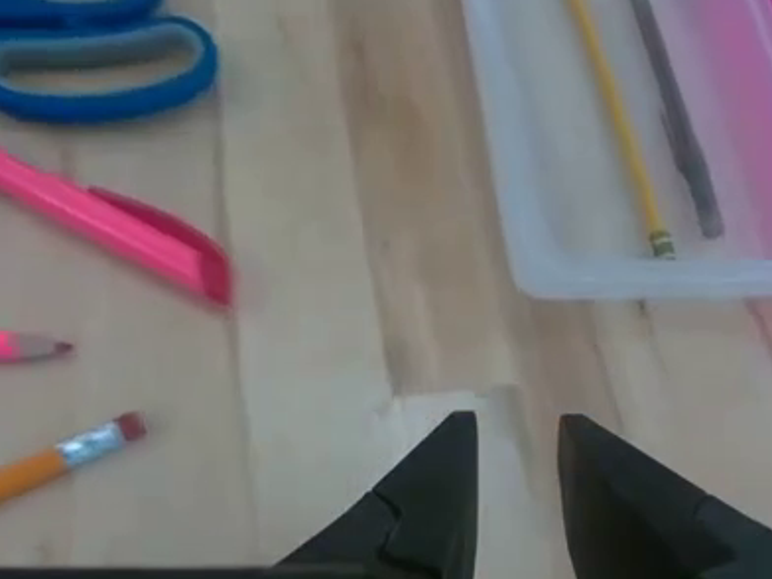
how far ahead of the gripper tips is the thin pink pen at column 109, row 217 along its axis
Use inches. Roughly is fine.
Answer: Estimated 3 in.
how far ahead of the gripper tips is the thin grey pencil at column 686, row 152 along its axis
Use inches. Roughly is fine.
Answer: Estimated 7 in.
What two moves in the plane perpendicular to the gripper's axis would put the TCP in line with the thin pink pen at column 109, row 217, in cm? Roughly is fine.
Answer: Move 11 cm to the left and 2 cm up.
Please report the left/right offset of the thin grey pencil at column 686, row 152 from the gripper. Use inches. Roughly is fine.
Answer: Something like 3 in to the right.
